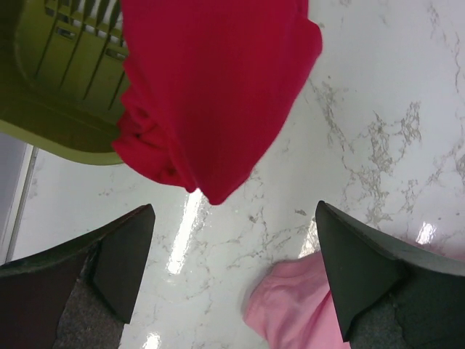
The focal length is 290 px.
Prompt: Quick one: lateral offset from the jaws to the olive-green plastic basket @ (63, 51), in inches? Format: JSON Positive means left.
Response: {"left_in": 7.8}

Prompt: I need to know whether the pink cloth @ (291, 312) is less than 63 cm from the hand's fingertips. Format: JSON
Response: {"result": true}

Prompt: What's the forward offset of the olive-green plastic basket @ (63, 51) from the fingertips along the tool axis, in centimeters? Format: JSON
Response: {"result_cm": 23.9}

